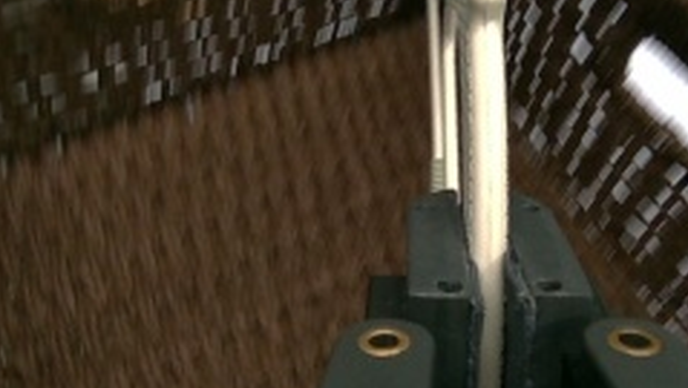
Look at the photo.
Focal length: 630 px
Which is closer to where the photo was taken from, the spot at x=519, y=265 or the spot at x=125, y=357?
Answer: the spot at x=519, y=265
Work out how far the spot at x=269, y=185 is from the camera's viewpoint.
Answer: 0.291 m
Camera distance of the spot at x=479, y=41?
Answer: 0.087 m
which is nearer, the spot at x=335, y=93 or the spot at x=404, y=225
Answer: the spot at x=404, y=225
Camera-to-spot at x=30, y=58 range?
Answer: 0.278 m
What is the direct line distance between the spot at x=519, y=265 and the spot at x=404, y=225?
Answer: 0.188 m
